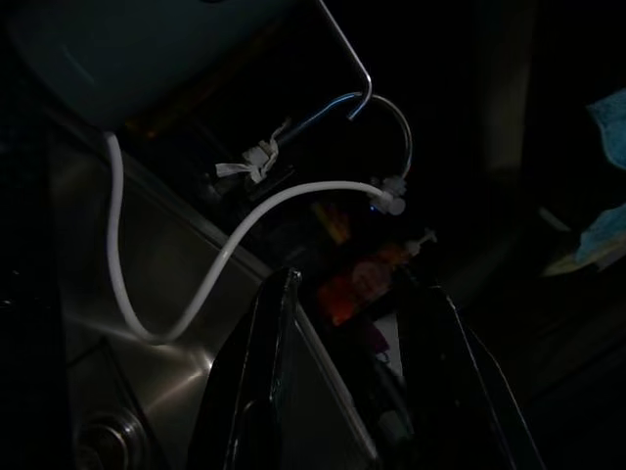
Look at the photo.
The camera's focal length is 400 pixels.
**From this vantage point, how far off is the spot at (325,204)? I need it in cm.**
72.9 centimetres

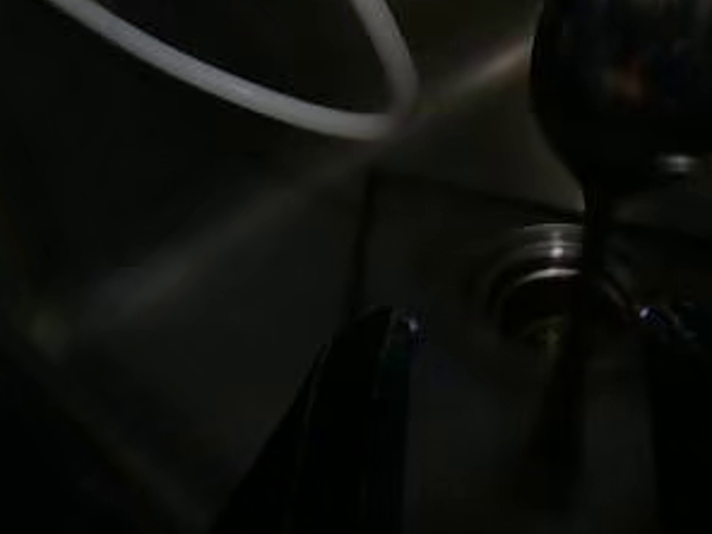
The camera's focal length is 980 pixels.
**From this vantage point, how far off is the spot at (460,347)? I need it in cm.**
43.4 centimetres

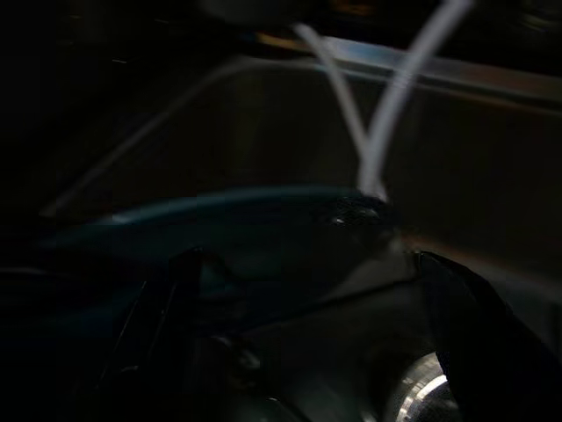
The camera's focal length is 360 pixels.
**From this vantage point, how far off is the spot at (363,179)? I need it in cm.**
22.2 centimetres

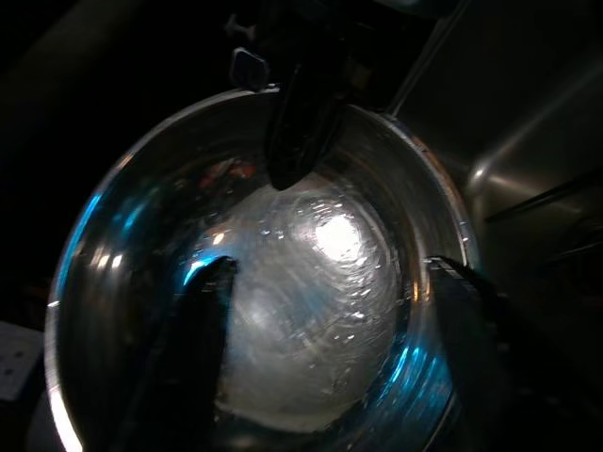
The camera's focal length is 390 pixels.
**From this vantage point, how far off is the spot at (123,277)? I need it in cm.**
21.6 centimetres

